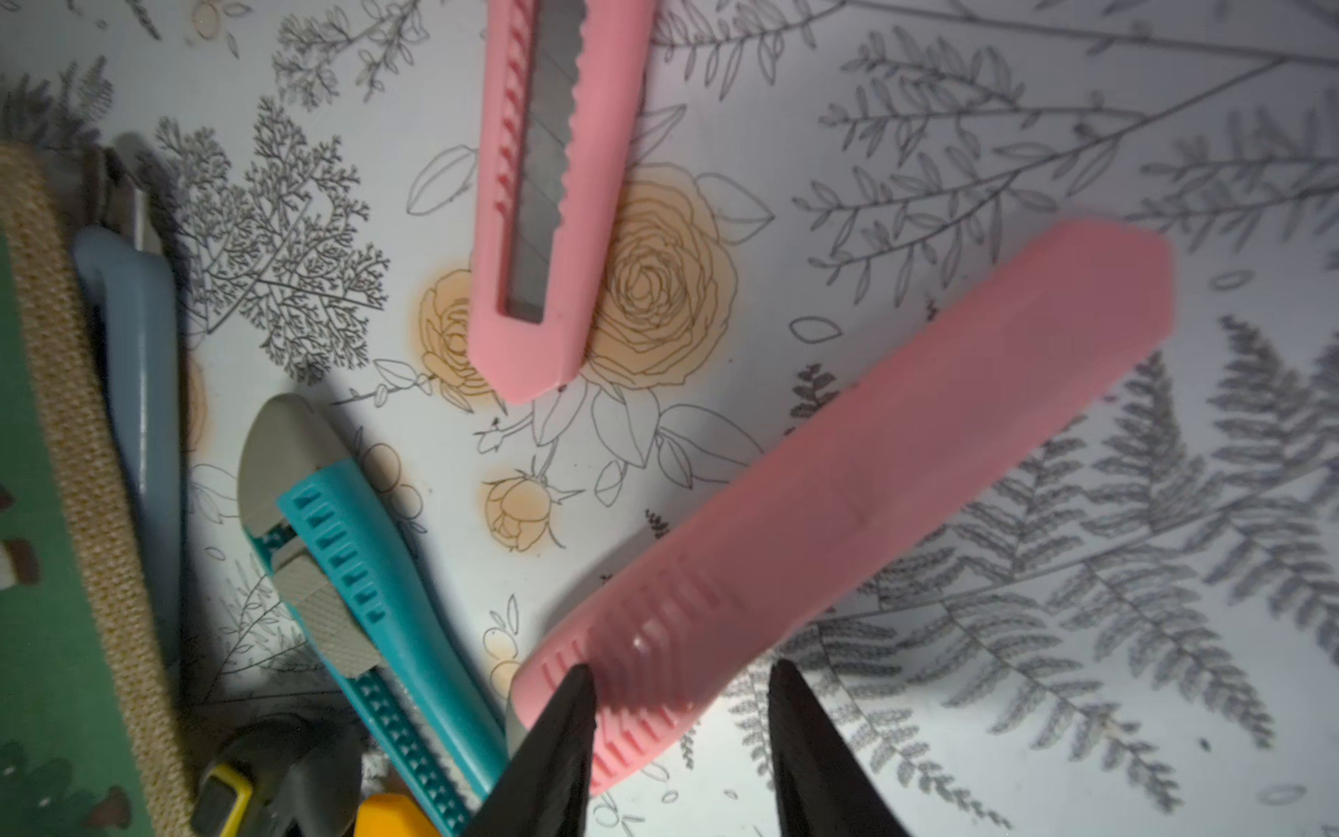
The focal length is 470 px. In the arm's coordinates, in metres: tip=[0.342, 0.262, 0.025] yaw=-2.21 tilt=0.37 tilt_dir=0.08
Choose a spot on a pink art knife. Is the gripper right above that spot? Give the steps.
Pink art knife: pixel (870, 492)
Where the gripper would land: (678, 689)
Error right in the picture ≈ 0.033 m
Error up in the picture ≈ 0.043 m
Picture right, in the arm's axes = (cos(yaw), sin(yaw)) = (cos(-2.21), sin(-2.21)) = (-0.597, -0.803)
Picture up, in the arm's axes = (-sin(yaw), cos(yaw)) = (0.803, -0.597)
Move = error right × picture right + error up × picture up = 0.033 × (-0.597, -0.803) + 0.043 × (0.803, -0.597) = (0.015, -0.052) m
Goal = tip + move = (0.342, 0.262) + (0.015, -0.052) = (0.357, 0.210) m
Distance to move = √(0.015² + (-0.052)²) = 0.054 m
Lined up (within 0.02 m)? 0.054 ≥ 0.02, so no
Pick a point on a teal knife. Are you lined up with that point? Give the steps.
Teal knife: pixel (363, 579)
Where the gripper would land: (678, 689)
Error right in the picture ≈ -0.078 m
Error up in the picture ≈ 0.012 m
Picture right, in the arm's axes = (cos(yaw), sin(yaw)) = (cos(-2.21), sin(-2.21)) = (-0.597, -0.803)
Picture up, in the arm's axes = (-sin(yaw), cos(yaw)) = (0.803, -0.597)
Move = error right × picture right + error up × picture up = -0.078 × (-0.597, -0.803) + 0.012 × (0.803, -0.597) = (0.056, 0.055) m
Goal = tip + move = (0.342, 0.262) + (0.056, 0.055) = (0.398, 0.317) m
Distance to move = √(0.056² + 0.055²) = 0.078 m
Lined up (within 0.02 m)? 0.078 ≥ 0.02, so no
